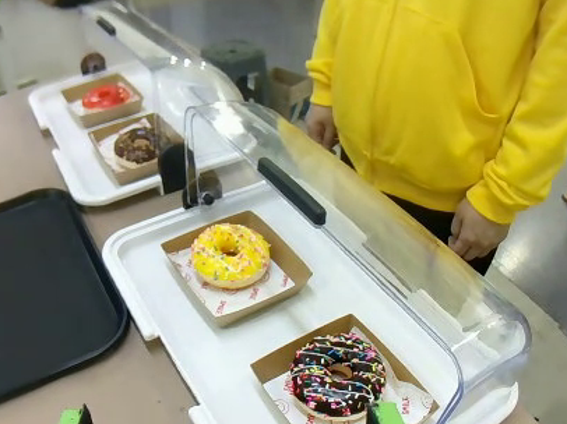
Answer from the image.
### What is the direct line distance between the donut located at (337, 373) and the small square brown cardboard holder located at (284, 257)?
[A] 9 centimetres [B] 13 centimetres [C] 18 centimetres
[C] 18 centimetres

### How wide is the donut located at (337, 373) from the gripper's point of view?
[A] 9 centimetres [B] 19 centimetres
[A] 9 centimetres

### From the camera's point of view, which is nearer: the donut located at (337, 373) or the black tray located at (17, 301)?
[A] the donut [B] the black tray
[A] the donut

